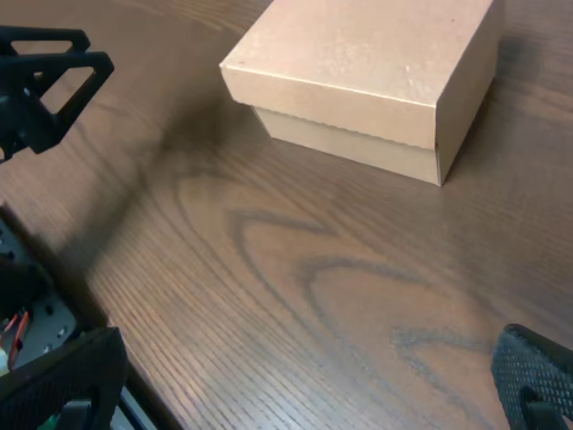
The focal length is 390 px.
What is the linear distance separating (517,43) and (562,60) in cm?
4.6

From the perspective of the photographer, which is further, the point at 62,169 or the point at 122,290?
the point at 62,169

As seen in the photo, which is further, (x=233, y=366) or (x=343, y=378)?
(x=233, y=366)

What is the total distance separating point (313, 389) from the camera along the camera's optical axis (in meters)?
0.288

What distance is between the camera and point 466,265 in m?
0.288

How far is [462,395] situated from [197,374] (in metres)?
0.208

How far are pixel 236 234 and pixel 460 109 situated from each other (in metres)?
0.228

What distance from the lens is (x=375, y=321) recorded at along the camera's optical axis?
29.4 centimetres

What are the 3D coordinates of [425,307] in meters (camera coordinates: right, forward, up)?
(0.104, 0.285, -0.069)

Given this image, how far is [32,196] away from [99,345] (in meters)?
0.554

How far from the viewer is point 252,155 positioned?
0.426 meters

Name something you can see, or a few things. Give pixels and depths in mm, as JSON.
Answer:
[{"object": "box", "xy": [364, 66], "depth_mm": 278}]

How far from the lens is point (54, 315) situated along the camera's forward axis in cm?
38.3

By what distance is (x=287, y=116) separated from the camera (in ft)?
1.193

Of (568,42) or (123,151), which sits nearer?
(568,42)

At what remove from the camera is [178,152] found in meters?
0.475

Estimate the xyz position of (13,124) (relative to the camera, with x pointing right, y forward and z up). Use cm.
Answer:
(-19.0, 27.8, 6.3)

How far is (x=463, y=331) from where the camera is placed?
10.54 inches
